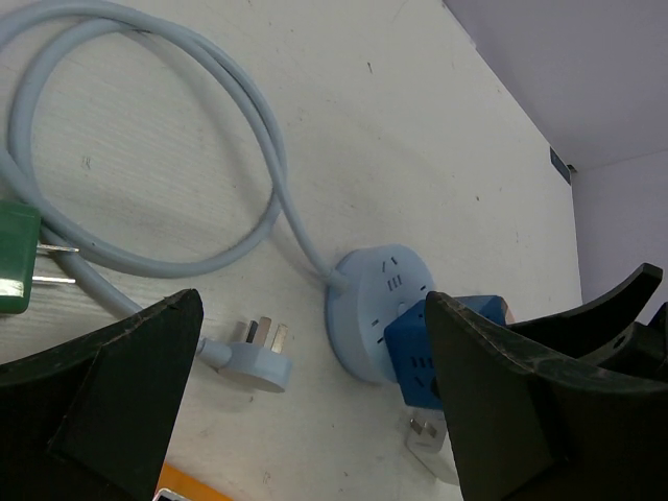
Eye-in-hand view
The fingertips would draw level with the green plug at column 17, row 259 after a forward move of 0.8 centimeters.
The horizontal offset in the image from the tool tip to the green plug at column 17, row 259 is 10.6 centimeters left.
